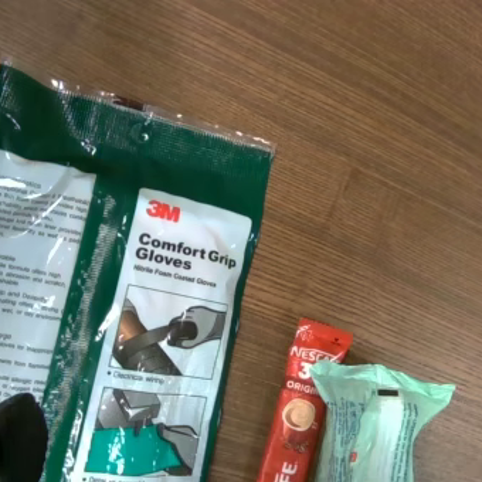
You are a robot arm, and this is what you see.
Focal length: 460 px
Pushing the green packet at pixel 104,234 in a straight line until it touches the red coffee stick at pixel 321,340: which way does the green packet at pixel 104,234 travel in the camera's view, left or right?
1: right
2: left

1

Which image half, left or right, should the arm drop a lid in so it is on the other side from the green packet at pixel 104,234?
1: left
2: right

2

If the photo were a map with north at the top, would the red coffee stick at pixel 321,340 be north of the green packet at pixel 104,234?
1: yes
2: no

2

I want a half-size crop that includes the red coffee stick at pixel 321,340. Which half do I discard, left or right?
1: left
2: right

1

